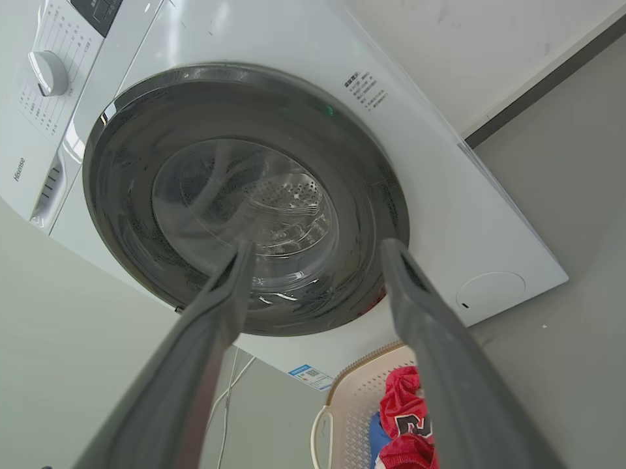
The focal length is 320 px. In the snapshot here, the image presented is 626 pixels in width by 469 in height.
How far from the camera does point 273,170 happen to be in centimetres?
48.3

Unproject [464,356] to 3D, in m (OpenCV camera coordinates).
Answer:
(0.032, 0.026, 0.069)

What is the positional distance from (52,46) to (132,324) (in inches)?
44.68

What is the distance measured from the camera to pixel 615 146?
628 mm

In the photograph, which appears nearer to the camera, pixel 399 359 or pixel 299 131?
pixel 299 131

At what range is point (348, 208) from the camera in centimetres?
44.6

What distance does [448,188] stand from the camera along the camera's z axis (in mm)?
440

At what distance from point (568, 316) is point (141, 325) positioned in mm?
1375

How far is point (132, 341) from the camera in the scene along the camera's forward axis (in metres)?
1.24

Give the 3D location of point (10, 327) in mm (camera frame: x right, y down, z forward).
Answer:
(-963, 297, 997)

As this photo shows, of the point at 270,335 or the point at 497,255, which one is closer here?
the point at 497,255

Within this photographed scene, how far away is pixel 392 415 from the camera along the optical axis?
552mm

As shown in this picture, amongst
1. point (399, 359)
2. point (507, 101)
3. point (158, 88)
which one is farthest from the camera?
point (507, 101)

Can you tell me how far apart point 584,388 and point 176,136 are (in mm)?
666

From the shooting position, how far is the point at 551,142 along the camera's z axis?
0.77 m

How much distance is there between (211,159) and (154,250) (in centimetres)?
20.7

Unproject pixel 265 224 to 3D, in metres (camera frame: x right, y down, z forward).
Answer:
(-0.085, -0.020, 0.563)

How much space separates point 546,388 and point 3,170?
36.88 inches

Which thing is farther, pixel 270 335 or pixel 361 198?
pixel 270 335

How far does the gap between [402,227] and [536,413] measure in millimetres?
357

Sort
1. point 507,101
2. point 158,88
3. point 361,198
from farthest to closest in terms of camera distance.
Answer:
point 507,101 → point 361,198 → point 158,88

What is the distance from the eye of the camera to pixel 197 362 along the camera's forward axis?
7.0cm

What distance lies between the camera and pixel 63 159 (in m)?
0.48
